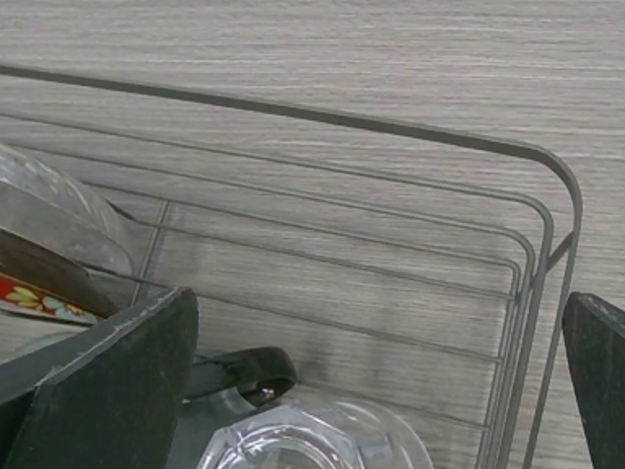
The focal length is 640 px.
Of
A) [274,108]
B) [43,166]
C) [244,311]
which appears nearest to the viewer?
[43,166]

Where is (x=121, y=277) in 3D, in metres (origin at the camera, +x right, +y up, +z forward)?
(-0.103, -0.023, 0.360)

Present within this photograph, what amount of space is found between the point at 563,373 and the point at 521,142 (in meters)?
0.120

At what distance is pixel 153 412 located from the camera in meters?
0.129

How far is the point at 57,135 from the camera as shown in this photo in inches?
16.34

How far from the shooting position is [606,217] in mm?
304

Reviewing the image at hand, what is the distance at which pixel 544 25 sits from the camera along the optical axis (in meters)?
0.341

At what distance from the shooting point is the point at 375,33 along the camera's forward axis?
1.217 feet

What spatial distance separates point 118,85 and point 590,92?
0.281 metres

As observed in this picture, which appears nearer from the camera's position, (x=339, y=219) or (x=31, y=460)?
(x=31, y=460)

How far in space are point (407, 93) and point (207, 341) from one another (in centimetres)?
17.4

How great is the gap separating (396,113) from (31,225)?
19.2 centimetres

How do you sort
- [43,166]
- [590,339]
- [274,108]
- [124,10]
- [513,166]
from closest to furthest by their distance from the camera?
[590,339]
[43,166]
[513,166]
[274,108]
[124,10]

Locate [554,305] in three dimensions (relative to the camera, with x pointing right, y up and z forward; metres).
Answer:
(0.118, -0.035, 0.301)

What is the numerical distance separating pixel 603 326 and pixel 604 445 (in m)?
0.023

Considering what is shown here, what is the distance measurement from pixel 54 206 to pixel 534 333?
219 millimetres

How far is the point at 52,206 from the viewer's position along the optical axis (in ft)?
0.847

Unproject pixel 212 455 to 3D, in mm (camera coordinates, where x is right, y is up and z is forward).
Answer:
(-32, -72, 213)

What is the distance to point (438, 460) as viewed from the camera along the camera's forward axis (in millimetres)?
297

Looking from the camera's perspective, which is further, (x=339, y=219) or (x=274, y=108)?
(x=274, y=108)

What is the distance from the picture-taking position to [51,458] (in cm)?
9.2

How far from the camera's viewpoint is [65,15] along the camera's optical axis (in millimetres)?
442

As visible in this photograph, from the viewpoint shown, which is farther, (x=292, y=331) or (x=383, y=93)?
(x=383, y=93)
